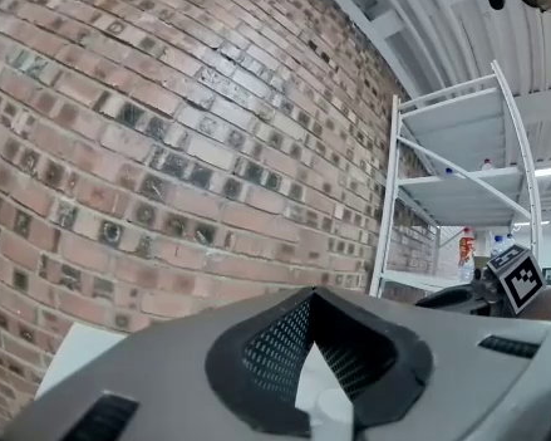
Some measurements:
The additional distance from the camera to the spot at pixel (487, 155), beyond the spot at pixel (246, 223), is 21.9 cm.
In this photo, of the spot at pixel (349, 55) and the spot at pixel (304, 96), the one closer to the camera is the spot at pixel (304, 96).
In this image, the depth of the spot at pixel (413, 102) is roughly 71.4 cm.
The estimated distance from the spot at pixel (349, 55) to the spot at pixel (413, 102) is 43.6 cm.
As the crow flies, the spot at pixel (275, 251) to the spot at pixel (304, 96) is 53.0 cm.
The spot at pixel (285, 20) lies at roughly 49.7 cm from the camera.
